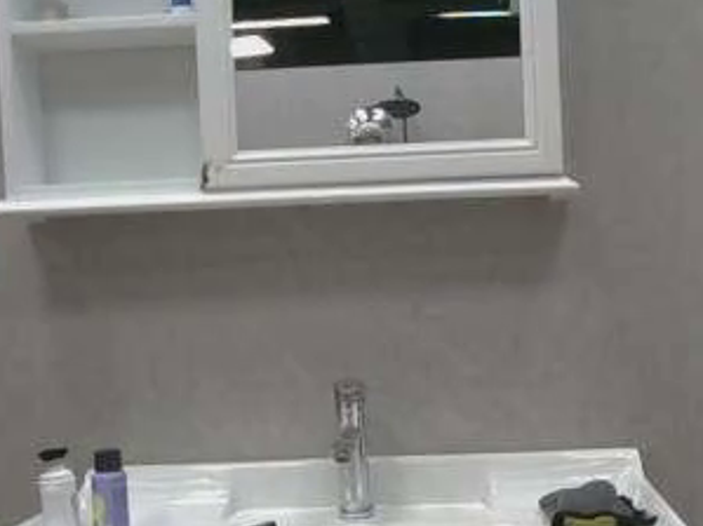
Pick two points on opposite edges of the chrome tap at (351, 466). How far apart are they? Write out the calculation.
Actual size ≈ 18.6 cm
Opposite edges: (346, 381), (355, 517)
Apparent size = √((355 - 346)² + (517 - 381)²) = 136 px
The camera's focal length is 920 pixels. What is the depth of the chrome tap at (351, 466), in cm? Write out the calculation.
Distance from the camera = focal length · actual size / apparent size = 920 · 18.6 / 136 = 125.8 cm
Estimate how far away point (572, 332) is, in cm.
128.3
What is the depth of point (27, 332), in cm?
130.9
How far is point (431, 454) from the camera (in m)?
1.30
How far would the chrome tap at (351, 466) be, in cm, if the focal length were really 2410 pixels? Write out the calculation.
Distance from the camera = focal length · actual size / apparent size = 2410 · 18.6 / 136 = 329.6 cm
